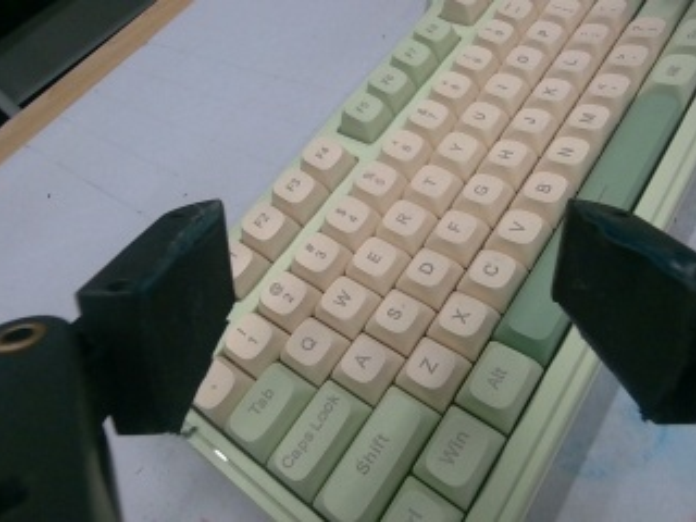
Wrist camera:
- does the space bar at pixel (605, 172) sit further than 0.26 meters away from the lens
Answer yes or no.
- no
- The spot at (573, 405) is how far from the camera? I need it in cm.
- about 13.4 centimeters
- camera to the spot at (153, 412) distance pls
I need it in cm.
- about 7.9 centimeters
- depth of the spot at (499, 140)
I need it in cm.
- about 18.6 centimeters
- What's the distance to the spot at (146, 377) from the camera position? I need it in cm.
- about 7.7 centimeters
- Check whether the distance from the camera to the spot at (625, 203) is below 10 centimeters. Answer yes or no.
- no
